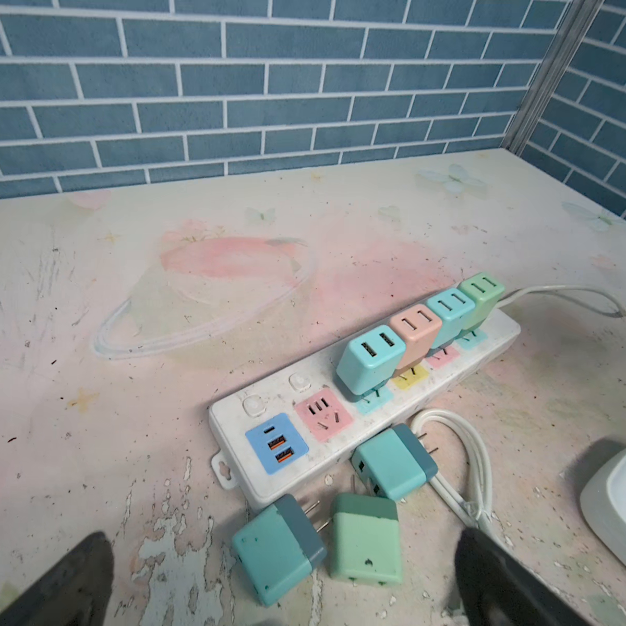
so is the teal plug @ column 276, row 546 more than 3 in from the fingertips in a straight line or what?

yes

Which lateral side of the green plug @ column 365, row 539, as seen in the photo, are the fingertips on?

left

